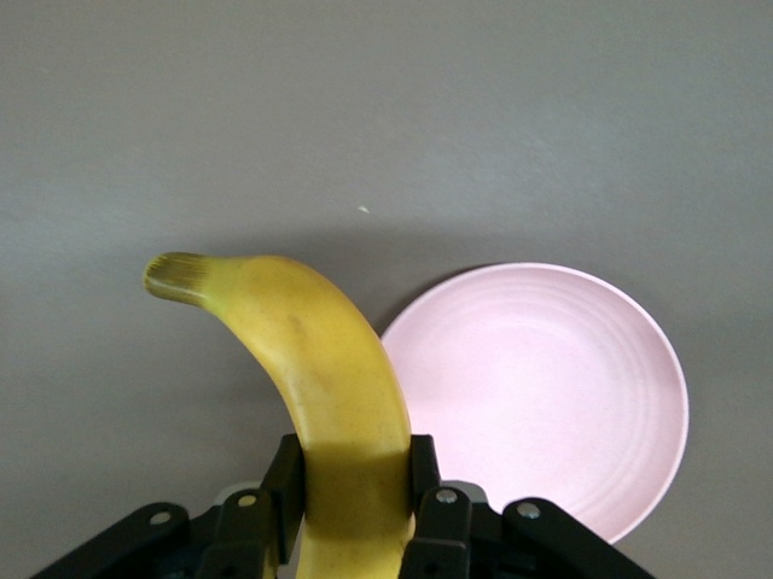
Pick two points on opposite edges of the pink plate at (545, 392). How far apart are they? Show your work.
True span ≈ 19.3 cm
Edges: (407, 308), (675, 472)
Apparent span = √((675 − 407)² + (472 − 308)²) = 314 px
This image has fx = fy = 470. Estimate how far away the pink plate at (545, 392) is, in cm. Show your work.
Depth = focal length × true span ÷ apparent span = 470 × 19.3 ÷ 314 = 28.9 cm
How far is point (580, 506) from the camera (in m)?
0.305
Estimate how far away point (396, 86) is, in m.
0.283
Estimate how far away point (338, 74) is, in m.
0.284
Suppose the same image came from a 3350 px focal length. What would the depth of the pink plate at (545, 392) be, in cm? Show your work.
Depth = focal length × true span ÷ apparent span = 3350 × 19.3 ÷ 314 = 205.9 cm
